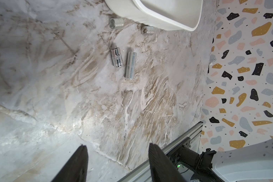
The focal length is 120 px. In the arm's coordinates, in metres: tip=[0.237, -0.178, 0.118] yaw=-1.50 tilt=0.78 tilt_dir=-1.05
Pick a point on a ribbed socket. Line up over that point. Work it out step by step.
Ribbed socket: pixel (117, 57)
Spot straight below the gripper: (70, 111)
Error right in the image ~ 0.073 m
Error up in the image ~ 0.073 m
Image right, in the arm's axes = (cos(yaw), sin(yaw)) = (cos(-1.50), sin(-1.50)) = (0.071, -0.997)
Image up, in the arm's axes = (-sin(yaw), cos(yaw)) = (0.997, 0.071)
Move = error right * image right + error up * image up = 0.073 * (0.071, -0.997) + 0.073 * (0.997, 0.071) = (0.078, -0.068) m
Target = tip + move = (0.237, -0.178) + (0.078, -0.068) = (0.315, -0.246) m
Distance to move = sqrt(0.078**2 + (-0.068)**2) = 0.103 m
Lined up before the move (within 0.02 m)? 0.103 >= 0.02, so no
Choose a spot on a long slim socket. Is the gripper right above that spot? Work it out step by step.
Long slim socket: pixel (130, 65)
Spot straight below the gripper: (70, 111)
Error right in the image ~ 0.108 m
Error up in the image ~ 0.061 m
Image right, in the arm's axes = (cos(yaw), sin(yaw)) = (cos(-1.50), sin(-1.50)) = (0.071, -0.997)
Image up, in the arm's axes = (-sin(yaw), cos(yaw)) = (0.997, 0.071)
Move = error right * image right + error up * image up = 0.108 * (0.071, -0.997) + 0.061 * (0.997, 0.071) = (0.068, -0.103) m
Target = tip + move = (0.237, -0.178) + (0.068, -0.103) = (0.305, -0.281) m
Distance to move = sqrt(0.068**2 + (-0.103)**2) = 0.123 m
Lined up (within 0.02 m)? 0.123 >= 0.02, so no
